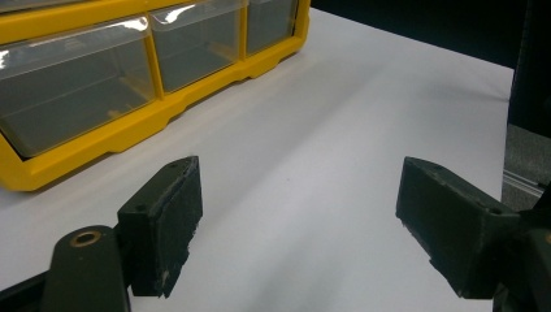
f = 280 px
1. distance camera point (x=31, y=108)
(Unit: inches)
Along the camera's viewing axis, point (x=31, y=108) is 8 in out.
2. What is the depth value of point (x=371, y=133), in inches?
Point (x=371, y=133) lies at roughly 13 in from the camera.
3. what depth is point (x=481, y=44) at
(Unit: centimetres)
From the viewpoint of this photo, point (x=481, y=44) is 109 cm away.
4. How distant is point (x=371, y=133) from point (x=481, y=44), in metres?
The straight-line distance between point (x=481, y=44) and point (x=371, y=133) is 1.11 m.
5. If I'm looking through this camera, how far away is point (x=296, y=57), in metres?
The depth of point (x=296, y=57) is 0.43 m.
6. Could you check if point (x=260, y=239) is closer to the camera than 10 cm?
no
